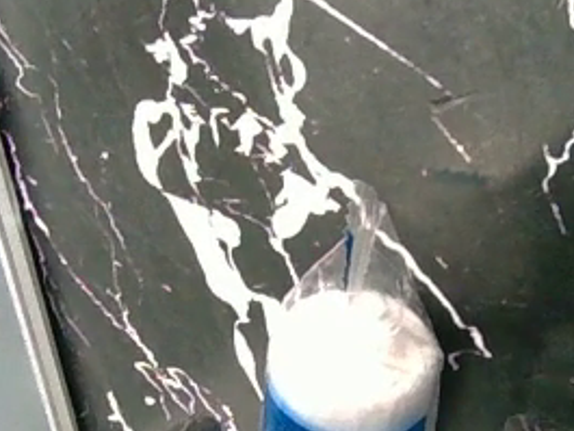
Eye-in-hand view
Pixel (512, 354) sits 15.1cm from the camera.
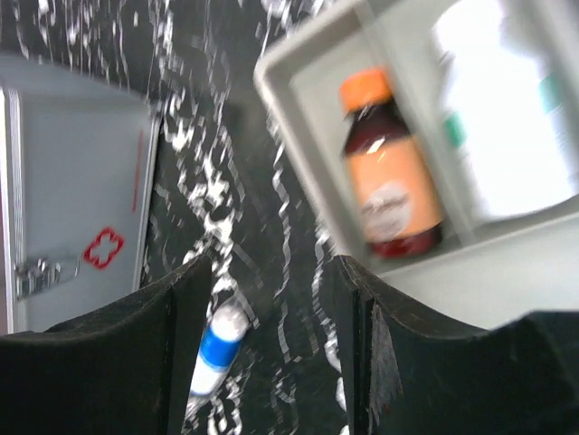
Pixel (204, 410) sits 36.5cm from the camera.
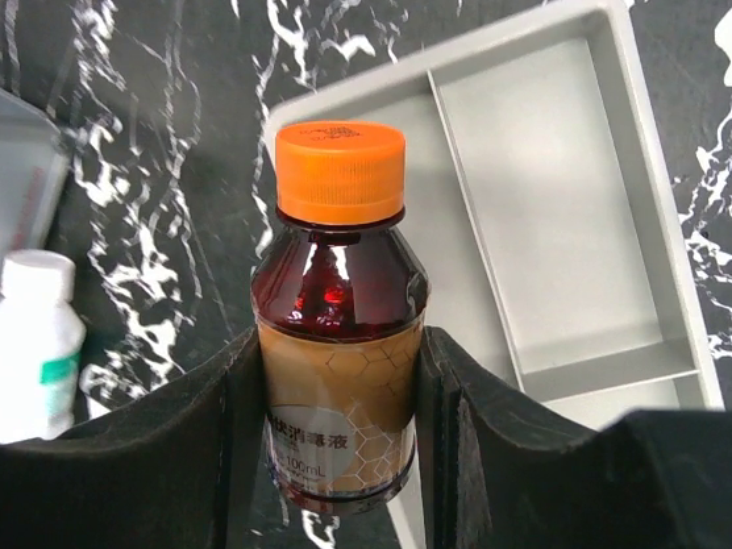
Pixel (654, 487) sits 3.8cm from the camera.
